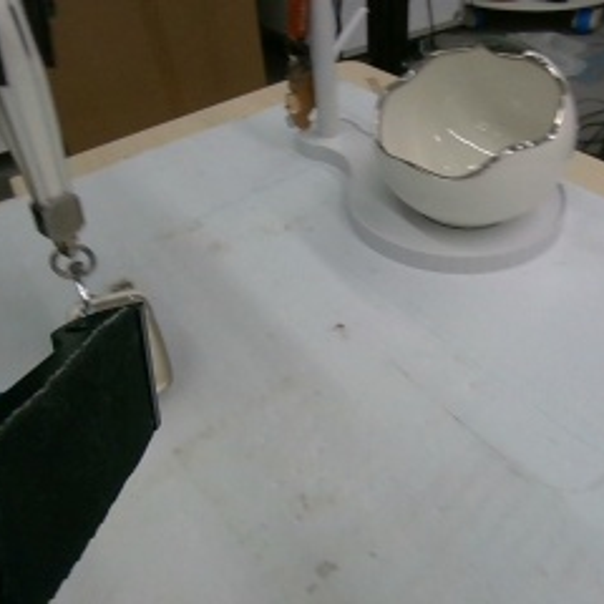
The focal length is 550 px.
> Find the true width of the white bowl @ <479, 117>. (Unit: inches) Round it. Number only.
5
